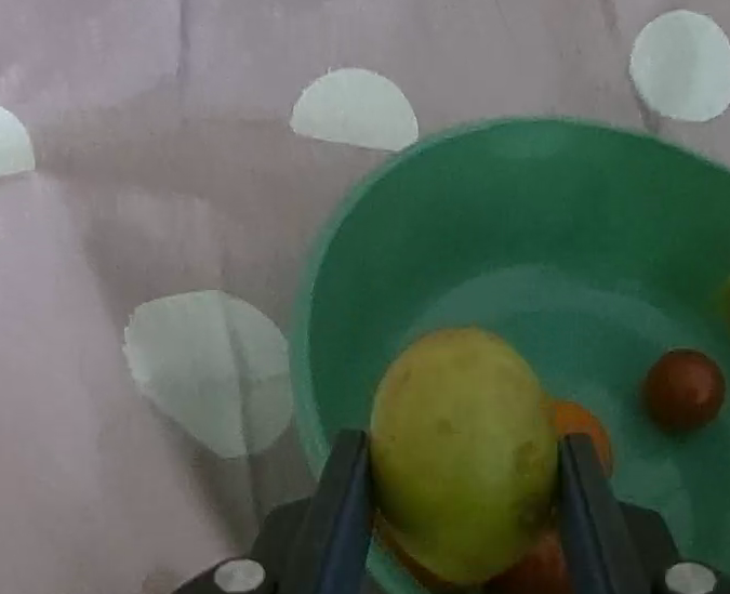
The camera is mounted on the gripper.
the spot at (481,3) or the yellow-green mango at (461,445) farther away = the spot at (481,3)
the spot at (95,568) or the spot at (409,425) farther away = the spot at (95,568)
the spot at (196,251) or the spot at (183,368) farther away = the spot at (196,251)
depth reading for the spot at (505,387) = 11 centimetres
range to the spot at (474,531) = 10 centimetres
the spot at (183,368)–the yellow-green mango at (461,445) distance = 14 centimetres
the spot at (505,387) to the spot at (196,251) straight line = 18 centimetres
